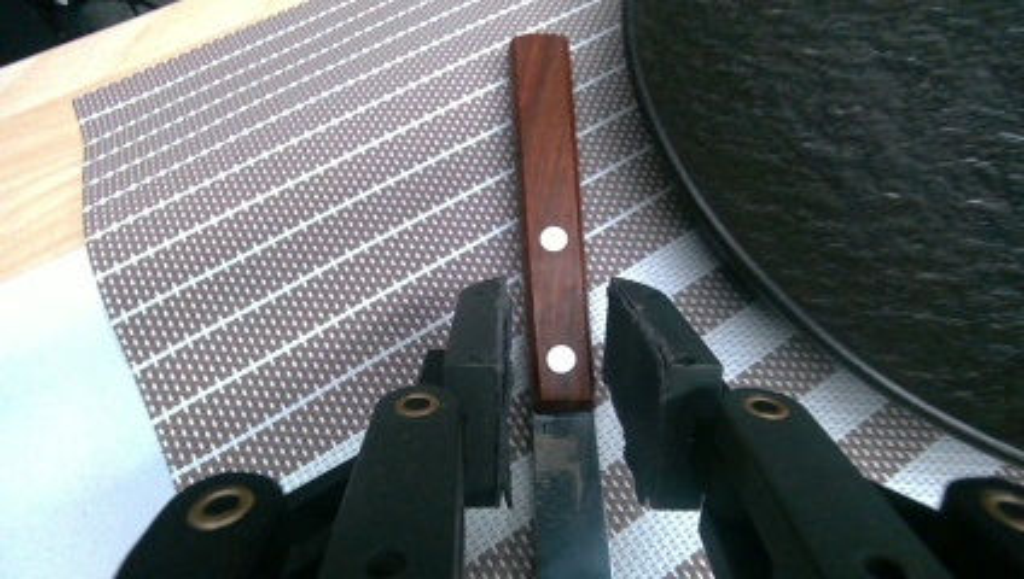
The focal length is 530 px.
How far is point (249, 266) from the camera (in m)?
0.123
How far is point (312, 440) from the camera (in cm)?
11.0
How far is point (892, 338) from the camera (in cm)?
10.0
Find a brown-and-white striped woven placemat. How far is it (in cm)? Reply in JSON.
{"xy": [300, 167], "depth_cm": 13.3}
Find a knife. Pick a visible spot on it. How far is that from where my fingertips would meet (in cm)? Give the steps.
Where the fingertips would meet: at (556, 324), depth ≈ 11.4 cm
Knife: at (571, 536), depth ≈ 10.0 cm
Ahead = object depth - fingertip depth = 10.0 - 11.4 = -1.4 cm
Right of the fingertips ≈ 0.2 cm
Down from the fingertips ≈ 4.0 cm
Total distance = √(ahead² + right² + down²) = √((-1.4)² + 0.2² + 4.0²) = 4.2 cm
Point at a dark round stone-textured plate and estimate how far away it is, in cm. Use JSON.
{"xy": [834, 112], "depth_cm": 12.9}
